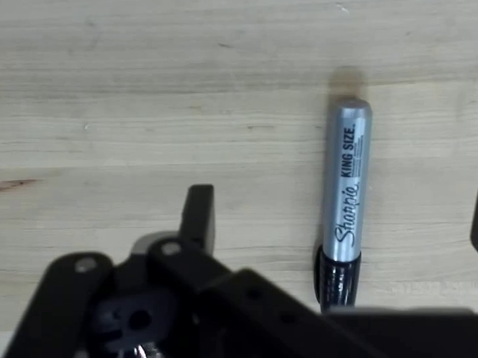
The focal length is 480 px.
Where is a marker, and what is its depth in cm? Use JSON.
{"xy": [349, 115], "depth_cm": 23.9}
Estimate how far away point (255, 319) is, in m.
0.085
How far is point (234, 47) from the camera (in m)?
0.247
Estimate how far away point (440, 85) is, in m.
0.247
